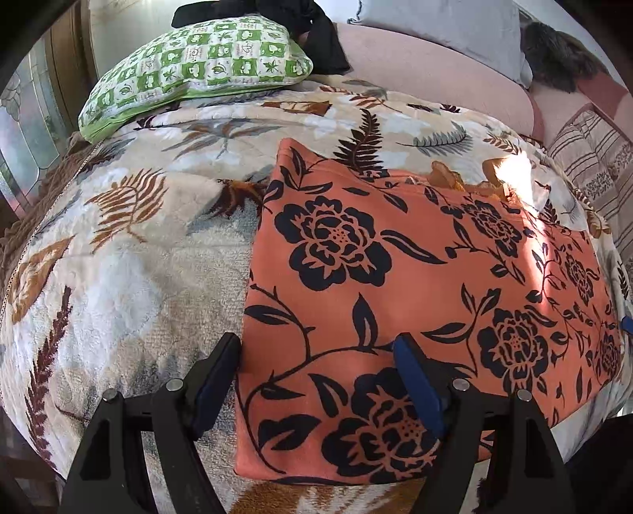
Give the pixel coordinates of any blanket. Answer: (131, 253)
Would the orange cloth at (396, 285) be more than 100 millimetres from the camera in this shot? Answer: Yes
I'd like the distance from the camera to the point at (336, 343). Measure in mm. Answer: About 129 millimetres from the camera.
